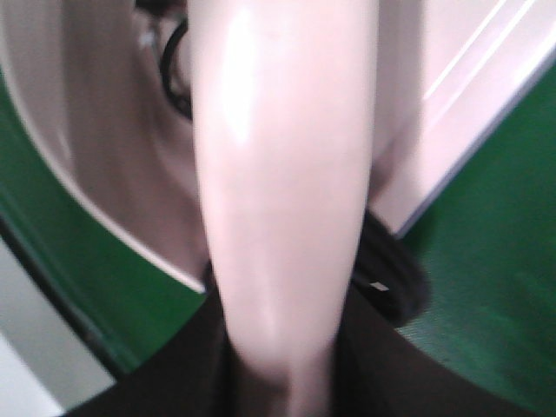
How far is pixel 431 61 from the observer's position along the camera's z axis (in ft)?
0.586

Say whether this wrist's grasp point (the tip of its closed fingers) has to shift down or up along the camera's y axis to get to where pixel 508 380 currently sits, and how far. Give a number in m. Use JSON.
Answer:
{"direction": "down", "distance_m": 0.057}

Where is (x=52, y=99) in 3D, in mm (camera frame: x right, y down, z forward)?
(-79, -33, 151)

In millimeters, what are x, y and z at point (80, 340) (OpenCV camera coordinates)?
(-102, 75, 223)

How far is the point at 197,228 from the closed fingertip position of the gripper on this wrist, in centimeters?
7.3

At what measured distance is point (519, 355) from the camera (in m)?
0.198

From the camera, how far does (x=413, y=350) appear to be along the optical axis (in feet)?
0.261

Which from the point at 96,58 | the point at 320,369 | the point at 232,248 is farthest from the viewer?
the point at 96,58

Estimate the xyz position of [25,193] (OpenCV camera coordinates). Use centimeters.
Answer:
(-13.3, -0.1, 22.8)

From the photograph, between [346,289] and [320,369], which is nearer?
[320,369]

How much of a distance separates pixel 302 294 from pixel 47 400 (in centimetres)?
18.8

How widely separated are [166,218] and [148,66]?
0.069m

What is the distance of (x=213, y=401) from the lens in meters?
0.062

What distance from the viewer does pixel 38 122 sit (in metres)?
0.146

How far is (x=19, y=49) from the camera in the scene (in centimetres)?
13.9

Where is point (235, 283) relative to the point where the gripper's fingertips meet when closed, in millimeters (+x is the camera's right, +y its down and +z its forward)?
(-9, -11, -29)

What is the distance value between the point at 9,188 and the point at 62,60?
10.7 cm

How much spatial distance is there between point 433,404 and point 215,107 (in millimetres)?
64

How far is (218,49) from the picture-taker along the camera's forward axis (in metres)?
0.085

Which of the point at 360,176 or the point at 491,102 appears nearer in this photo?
the point at 360,176

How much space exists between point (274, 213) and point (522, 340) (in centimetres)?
16.7

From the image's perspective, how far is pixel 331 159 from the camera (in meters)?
0.090

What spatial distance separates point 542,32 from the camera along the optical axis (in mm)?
168

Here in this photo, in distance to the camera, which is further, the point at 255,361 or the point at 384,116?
the point at 384,116

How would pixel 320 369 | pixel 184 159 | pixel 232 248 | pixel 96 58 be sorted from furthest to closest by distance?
1. pixel 184 159
2. pixel 96 58
3. pixel 232 248
4. pixel 320 369

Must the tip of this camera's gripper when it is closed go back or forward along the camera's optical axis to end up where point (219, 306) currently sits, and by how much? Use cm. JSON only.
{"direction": "back", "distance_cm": 2.3}

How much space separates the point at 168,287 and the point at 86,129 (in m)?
0.096
